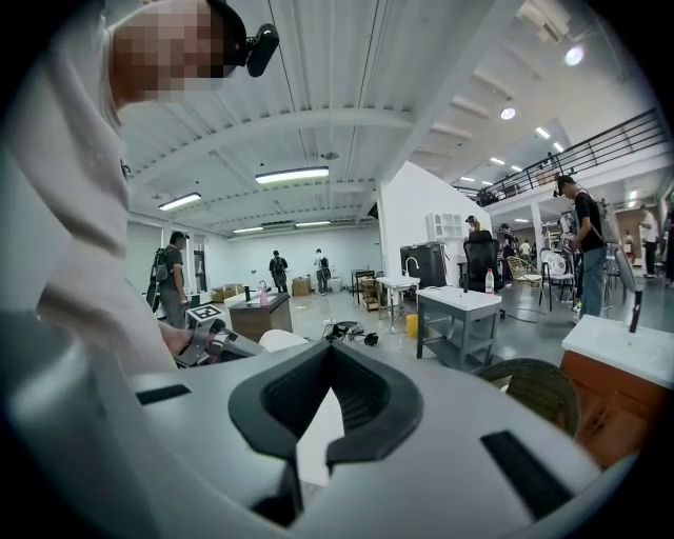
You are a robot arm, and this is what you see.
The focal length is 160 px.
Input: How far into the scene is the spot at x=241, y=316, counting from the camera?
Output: Its depth is about 152 centimetres.
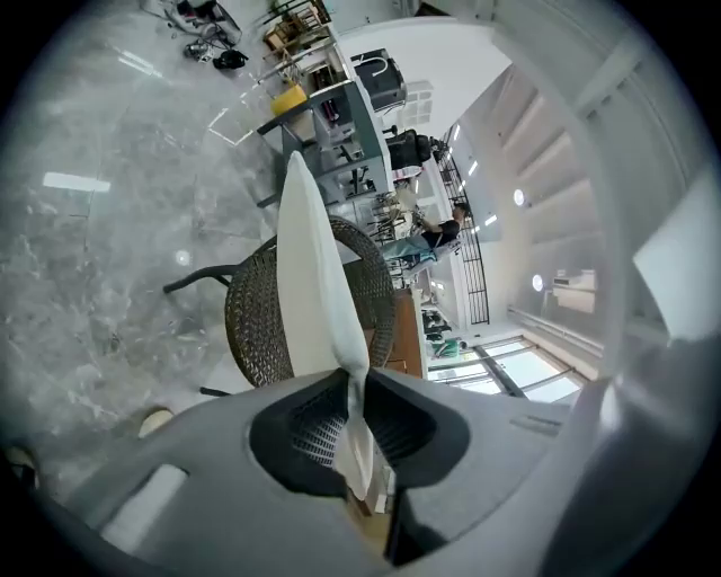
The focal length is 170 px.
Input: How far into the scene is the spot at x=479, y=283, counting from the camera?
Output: Its depth is about 557 centimetres.
